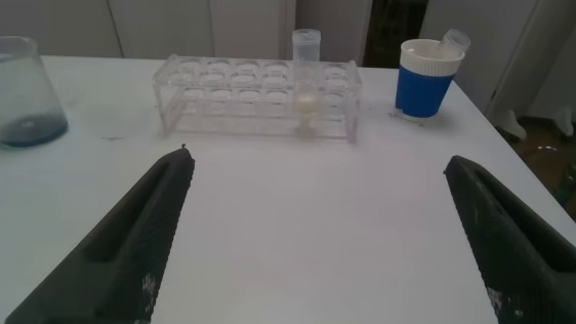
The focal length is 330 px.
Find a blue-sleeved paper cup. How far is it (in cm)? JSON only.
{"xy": [427, 70], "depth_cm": 40.4}
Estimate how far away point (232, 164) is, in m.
0.373
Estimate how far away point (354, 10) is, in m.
1.133
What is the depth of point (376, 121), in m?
0.456
